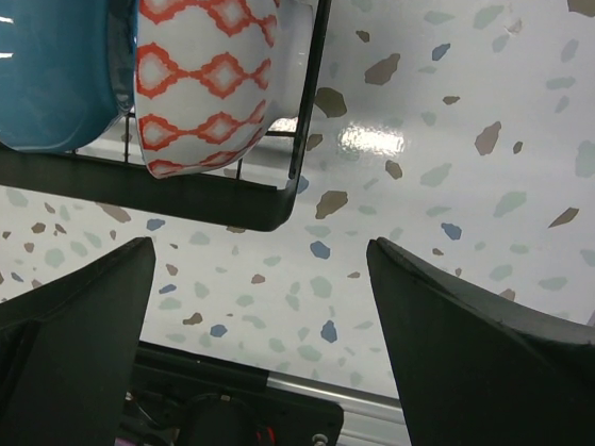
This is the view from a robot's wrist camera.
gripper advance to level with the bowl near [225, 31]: 4.7 centimeters
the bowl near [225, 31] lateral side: Left
